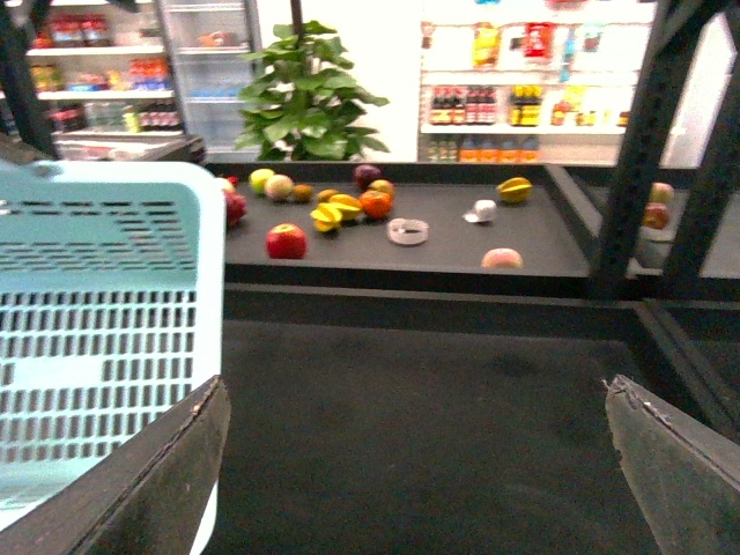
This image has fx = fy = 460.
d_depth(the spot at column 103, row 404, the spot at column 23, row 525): 16.3 inches
